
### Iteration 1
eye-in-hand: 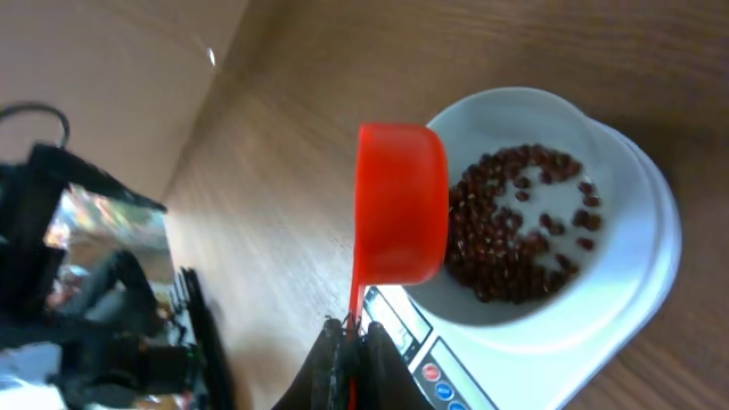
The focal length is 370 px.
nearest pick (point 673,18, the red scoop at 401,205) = red scoop at 401,205

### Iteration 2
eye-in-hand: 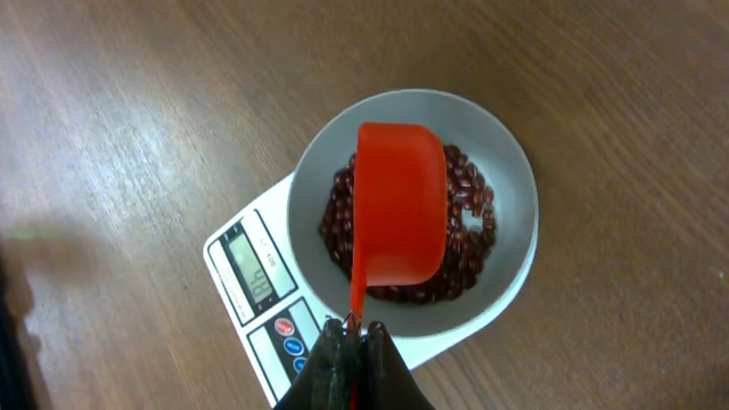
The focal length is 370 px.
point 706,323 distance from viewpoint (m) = 0.207
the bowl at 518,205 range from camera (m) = 0.177
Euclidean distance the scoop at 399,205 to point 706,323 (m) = 0.218
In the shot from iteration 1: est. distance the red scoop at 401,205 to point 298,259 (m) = 0.343

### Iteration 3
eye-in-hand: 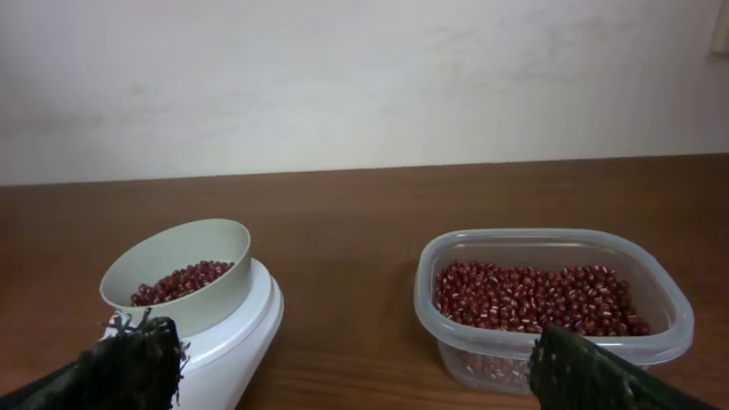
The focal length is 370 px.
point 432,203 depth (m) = 0.512
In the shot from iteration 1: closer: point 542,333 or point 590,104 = point 542,333
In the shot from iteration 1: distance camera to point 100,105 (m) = 0.795
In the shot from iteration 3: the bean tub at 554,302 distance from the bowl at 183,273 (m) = 0.321
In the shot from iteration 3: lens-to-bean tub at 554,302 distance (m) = 0.268
